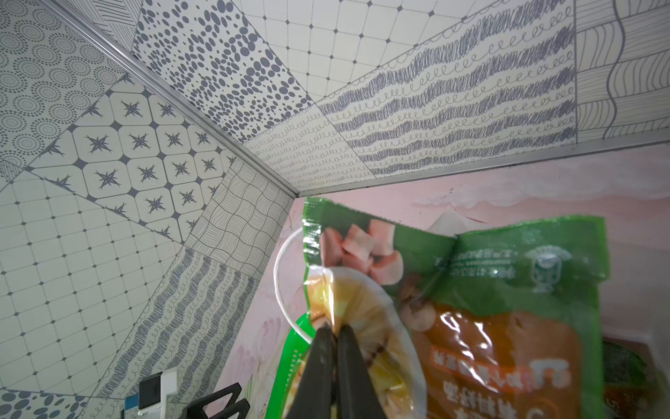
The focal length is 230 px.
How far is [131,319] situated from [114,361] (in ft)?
0.29

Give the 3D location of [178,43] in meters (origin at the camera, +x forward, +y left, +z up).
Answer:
(0.525, 0.345, 0.338)

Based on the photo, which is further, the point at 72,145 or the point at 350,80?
the point at 72,145

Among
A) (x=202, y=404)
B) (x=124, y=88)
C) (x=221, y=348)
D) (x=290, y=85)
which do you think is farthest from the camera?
(x=221, y=348)

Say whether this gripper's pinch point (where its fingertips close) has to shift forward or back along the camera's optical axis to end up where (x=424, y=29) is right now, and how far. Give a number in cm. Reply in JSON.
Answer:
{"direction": "forward", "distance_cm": 24.8}

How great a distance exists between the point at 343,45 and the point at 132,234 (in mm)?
659

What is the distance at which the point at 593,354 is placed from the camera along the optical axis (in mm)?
76

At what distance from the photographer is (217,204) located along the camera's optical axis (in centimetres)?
76.2

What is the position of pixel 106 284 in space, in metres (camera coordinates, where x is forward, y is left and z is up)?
(0.562, 0.541, -0.180)

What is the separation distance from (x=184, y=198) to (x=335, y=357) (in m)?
0.76

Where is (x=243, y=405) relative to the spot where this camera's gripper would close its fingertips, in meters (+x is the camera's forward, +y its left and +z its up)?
(0.246, 0.130, -0.223)

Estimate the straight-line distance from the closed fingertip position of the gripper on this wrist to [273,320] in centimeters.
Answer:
63.4

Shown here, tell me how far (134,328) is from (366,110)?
2.476ft

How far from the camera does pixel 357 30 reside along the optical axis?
1.233ft

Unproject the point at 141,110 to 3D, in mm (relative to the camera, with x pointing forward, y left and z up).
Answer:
(636, 518, 239)

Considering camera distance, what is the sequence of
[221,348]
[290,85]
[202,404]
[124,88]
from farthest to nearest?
[221,348] → [124,88] → [290,85] → [202,404]

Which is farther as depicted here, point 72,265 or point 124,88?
point 124,88

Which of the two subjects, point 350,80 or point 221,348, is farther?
point 221,348

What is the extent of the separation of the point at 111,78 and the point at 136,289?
0.51m

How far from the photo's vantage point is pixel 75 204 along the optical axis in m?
0.54

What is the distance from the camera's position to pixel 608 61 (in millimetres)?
303

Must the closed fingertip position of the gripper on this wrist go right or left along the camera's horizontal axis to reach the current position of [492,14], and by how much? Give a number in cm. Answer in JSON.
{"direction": "right", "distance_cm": 20.8}

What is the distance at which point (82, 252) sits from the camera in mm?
538

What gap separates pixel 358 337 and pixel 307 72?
489 mm

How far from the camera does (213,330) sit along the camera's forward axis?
28.50 inches

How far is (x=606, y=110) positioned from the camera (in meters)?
0.35

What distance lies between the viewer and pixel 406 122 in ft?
1.60
